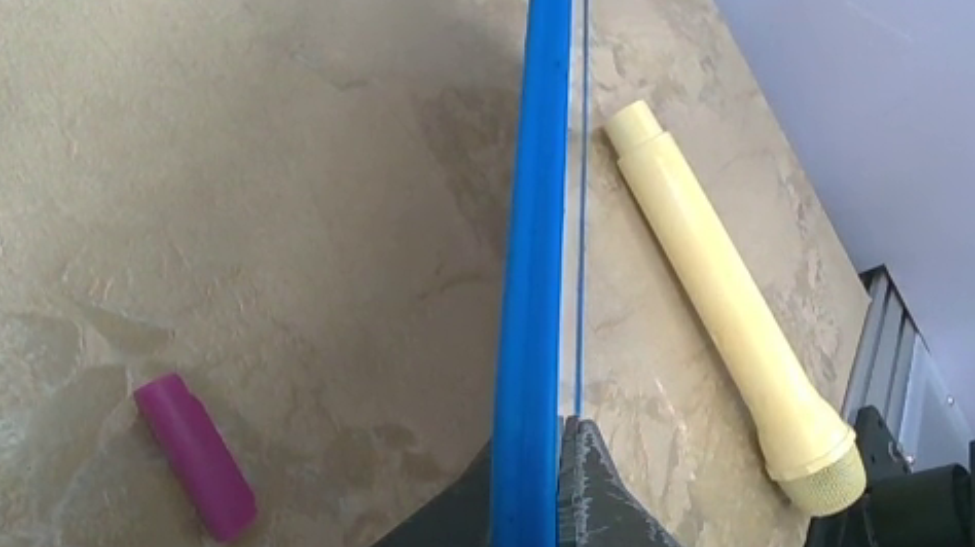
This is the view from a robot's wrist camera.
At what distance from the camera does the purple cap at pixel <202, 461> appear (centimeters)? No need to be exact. 19cm
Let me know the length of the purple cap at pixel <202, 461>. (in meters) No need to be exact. 0.04m
